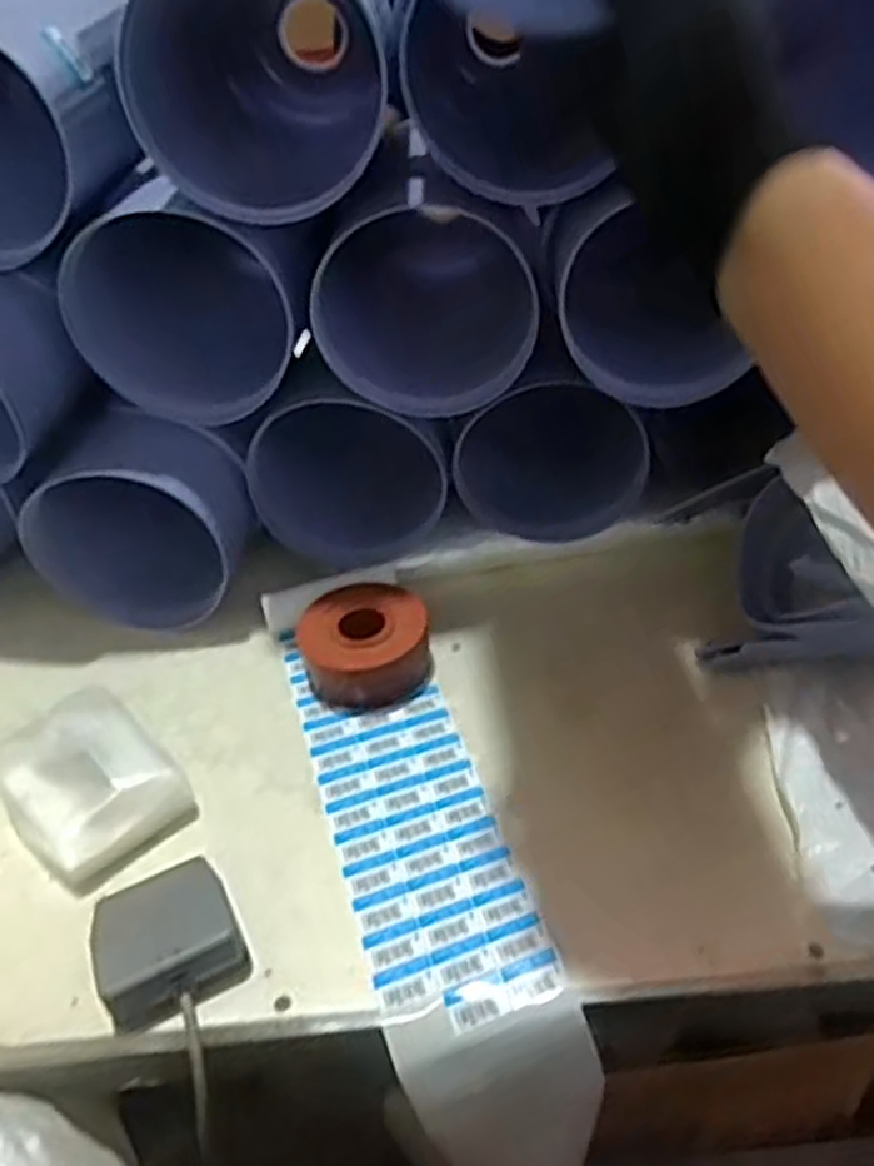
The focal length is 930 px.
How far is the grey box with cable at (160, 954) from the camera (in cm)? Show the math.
Opposite edges: (95, 986), (239, 921)
Actual size ≈ 9.6 cm
Size in the image = √((239 - 95)² + (986 - 921)²) = 158 px
Depth = focal length × actual size / size in the image = 930 × 9.6 / 158 = 56.5 cm
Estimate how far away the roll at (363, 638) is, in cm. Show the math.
Opposite edges: (296, 646), (430, 646)
Actual size ≈ 10.8 cm
Size in the image = 430 - 296 = 134 px
Depth = focal length × actual size / size in the image = 930 × 10.8 / 134 = 75.0 cm
